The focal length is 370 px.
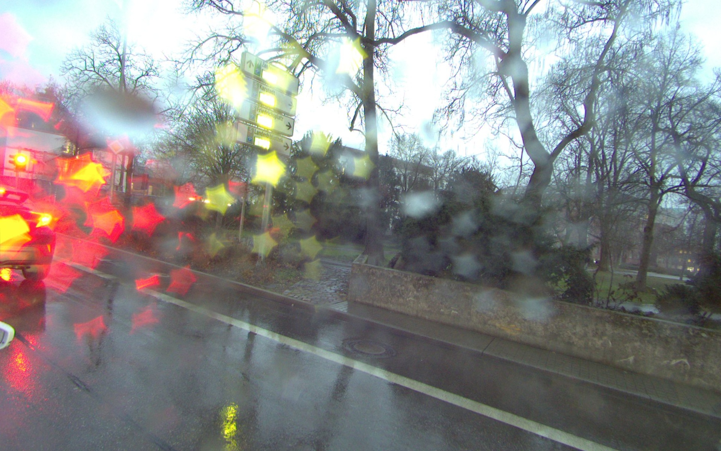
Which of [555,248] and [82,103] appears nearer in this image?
[555,248]

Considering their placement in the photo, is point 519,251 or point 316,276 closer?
point 519,251

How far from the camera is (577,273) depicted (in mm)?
7497

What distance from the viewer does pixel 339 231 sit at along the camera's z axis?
1431 inches

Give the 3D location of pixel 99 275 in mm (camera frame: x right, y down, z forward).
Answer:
(-5431, 795, 7656)

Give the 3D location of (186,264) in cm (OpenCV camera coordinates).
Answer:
(-476, 76, 1005)

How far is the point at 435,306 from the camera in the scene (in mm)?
6895

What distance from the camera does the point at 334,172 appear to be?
31.9 m

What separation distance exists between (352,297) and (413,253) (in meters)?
2.00

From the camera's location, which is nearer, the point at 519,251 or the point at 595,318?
the point at 595,318

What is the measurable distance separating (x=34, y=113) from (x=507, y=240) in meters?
15.3

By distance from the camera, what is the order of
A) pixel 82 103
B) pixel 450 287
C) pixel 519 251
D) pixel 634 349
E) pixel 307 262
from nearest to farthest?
pixel 634 349, pixel 450 287, pixel 519 251, pixel 307 262, pixel 82 103

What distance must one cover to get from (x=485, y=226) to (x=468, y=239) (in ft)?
1.38

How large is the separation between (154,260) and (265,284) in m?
3.84

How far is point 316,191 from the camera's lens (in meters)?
29.1

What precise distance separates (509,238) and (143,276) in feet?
25.9

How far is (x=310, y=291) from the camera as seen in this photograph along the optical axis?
8.41m

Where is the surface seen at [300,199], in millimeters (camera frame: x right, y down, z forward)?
(-5196, -2925, 31516)

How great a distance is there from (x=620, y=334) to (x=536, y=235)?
266 cm

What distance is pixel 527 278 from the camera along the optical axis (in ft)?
23.3

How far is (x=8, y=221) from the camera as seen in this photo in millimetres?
5574

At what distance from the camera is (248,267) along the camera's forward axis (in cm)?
1061

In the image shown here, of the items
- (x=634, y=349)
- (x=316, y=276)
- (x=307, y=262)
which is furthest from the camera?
(x=307, y=262)
